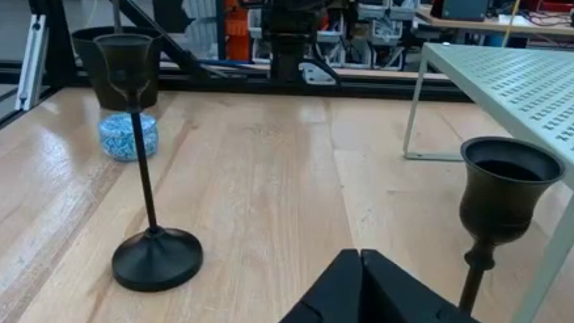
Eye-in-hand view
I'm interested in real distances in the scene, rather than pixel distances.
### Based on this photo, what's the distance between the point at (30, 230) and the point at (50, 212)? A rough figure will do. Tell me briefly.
About 3cm, straight-line.

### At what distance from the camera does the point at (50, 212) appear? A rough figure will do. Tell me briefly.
Depth: 40cm.

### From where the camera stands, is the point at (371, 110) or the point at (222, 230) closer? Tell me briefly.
the point at (222, 230)

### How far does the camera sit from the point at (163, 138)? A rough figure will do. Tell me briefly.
About 55cm.

